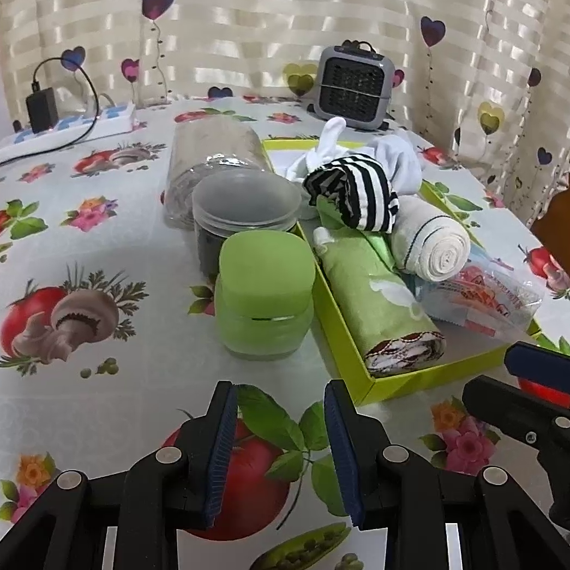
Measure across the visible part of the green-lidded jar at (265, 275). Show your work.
Real span ≈ 7.0 cm
Edges: (262, 358), (267, 230)
Span in pixels = √((267 - 262)² + (358 - 230)²) = 128 px
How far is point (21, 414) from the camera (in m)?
0.15
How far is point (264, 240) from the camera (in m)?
0.17
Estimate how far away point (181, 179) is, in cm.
22.6
